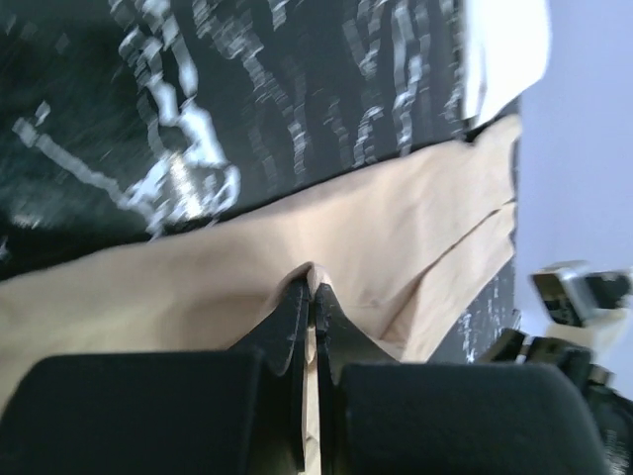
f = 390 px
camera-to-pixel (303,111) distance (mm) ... 222
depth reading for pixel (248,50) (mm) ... 186
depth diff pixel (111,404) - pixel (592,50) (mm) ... -522
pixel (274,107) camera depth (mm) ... 204
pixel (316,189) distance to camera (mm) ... 238
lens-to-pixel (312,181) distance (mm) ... 236
